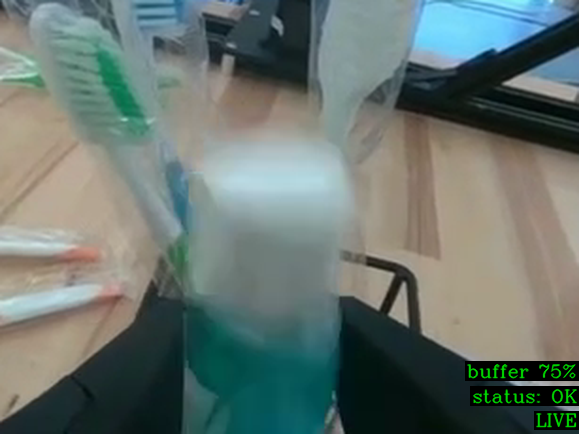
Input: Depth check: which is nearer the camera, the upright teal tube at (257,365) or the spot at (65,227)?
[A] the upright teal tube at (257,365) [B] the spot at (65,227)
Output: A
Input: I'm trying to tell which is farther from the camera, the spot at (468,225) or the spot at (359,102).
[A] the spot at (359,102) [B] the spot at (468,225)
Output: B
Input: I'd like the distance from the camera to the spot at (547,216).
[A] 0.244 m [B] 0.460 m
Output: B
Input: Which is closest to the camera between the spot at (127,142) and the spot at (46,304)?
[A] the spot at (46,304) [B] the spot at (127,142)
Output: B
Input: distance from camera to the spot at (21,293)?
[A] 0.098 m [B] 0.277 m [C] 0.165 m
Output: B
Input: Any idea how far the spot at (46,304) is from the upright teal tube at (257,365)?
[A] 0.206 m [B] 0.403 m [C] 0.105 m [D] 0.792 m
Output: A
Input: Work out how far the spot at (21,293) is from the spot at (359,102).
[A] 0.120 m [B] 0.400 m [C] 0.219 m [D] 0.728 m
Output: C
